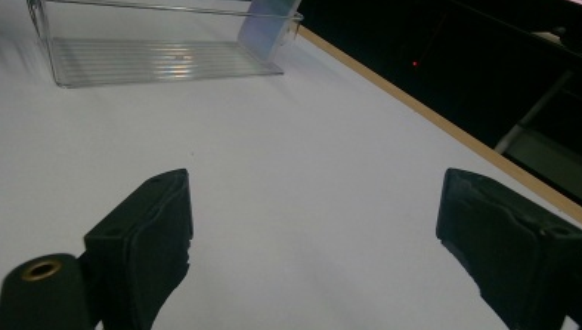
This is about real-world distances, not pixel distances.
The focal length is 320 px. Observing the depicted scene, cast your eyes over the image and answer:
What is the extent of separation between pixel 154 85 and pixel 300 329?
0.847 feet

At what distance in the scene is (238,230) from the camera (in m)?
0.21

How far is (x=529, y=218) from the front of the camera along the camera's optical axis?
0.07 metres

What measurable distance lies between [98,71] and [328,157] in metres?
0.23

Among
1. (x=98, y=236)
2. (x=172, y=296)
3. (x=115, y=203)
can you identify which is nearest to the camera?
(x=98, y=236)

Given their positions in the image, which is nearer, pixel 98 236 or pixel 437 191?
pixel 98 236

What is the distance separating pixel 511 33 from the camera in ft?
3.07

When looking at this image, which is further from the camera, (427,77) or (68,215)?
(427,77)

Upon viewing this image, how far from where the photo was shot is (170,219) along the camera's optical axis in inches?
3.10

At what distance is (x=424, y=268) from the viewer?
0.23 m

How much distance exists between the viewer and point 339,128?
354mm

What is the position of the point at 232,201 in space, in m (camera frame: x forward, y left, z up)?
(0.228, 0.042, -0.026)

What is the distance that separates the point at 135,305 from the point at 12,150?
0.21 m

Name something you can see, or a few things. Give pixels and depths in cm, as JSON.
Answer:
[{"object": "bin", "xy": [158, 58], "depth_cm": 35.0}]

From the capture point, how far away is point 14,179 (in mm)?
192

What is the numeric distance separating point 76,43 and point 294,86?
238 mm

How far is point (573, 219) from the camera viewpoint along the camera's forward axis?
381 mm

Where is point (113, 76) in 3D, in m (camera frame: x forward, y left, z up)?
(0.301, 0.169, 0.084)
